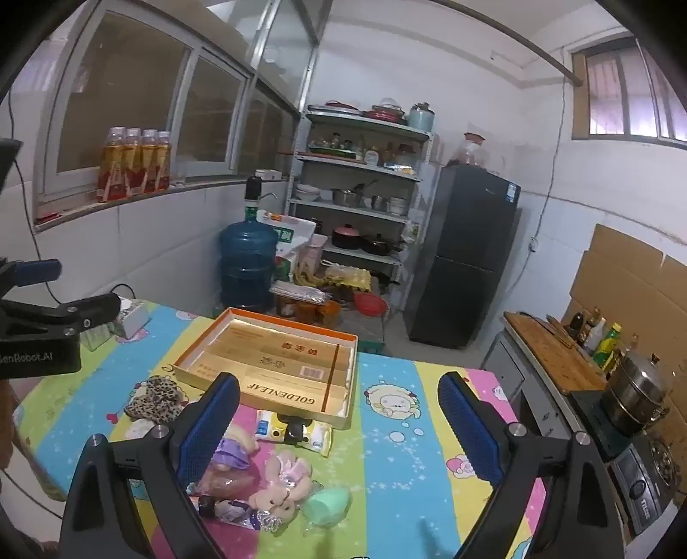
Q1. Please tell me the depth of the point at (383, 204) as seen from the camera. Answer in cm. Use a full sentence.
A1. In this image, the depth of the point at (383, 204) is roughly 210.8 cm.

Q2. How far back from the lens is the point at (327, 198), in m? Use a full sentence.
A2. The point at (327, 198) lies at roughly 2.095 m from the camera.

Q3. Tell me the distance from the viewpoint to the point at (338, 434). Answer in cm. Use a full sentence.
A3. The camera is separated from the point at (338, 434) by 35.6 cm.

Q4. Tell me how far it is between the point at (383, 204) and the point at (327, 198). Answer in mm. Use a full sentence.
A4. The direct distance between the point at (383, 204) and the point at (327, 198) works out to 476 mm.

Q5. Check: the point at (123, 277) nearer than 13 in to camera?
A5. no

